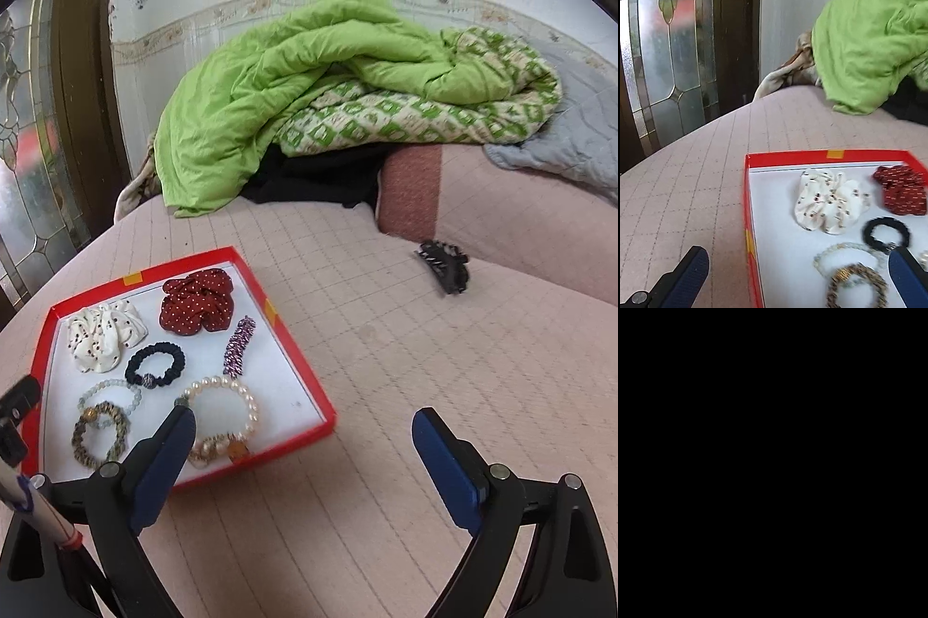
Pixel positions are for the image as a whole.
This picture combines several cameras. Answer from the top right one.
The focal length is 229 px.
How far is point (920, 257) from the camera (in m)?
0.212
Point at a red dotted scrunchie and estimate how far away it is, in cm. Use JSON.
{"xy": [904, 188], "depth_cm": 25.8}
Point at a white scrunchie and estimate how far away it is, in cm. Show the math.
Pixel: (829, 205)
Edge pixels: (797, 194), (866, 210)
Apparent size = √((866 − 797)² + (210 − 194)²) = 71 px
Real size ≈ 7.3 cm
Depth = focal length × real size / apparent size = 229 × 7.3 / 71 = 23.5 cm
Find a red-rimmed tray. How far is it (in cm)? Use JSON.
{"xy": [879, 155], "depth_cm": 34.1}
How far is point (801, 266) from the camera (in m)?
0.203
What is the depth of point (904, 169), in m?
0.299
